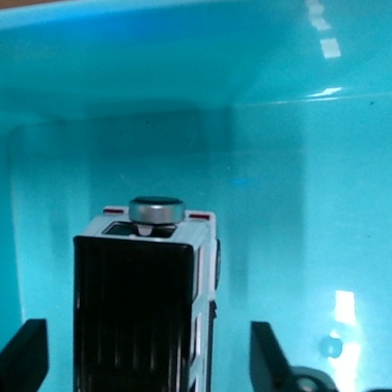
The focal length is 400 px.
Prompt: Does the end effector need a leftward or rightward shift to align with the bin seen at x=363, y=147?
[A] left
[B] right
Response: B

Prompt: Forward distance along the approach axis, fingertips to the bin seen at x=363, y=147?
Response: 1.3 cm

